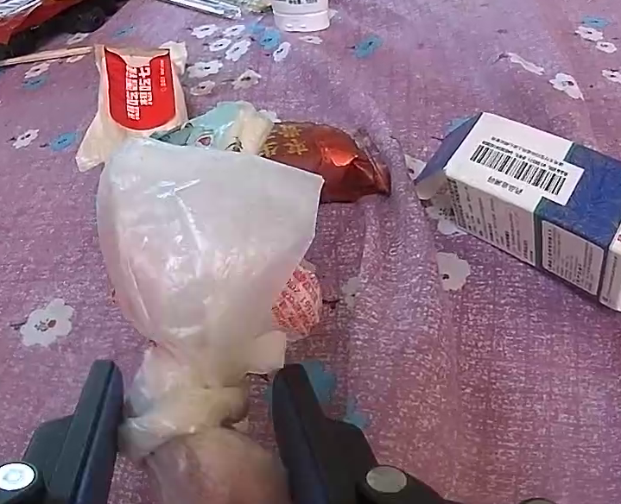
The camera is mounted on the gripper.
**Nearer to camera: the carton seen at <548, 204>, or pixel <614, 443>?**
Pixel <614, 443>.

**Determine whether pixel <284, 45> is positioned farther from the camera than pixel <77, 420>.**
Yep.

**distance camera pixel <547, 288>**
7.2 inches.

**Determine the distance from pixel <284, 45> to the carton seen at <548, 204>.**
9.4 inches.

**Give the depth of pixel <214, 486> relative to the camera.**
3.7 inches.

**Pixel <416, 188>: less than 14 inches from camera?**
Yep.

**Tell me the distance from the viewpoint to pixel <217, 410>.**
4.2 inches.

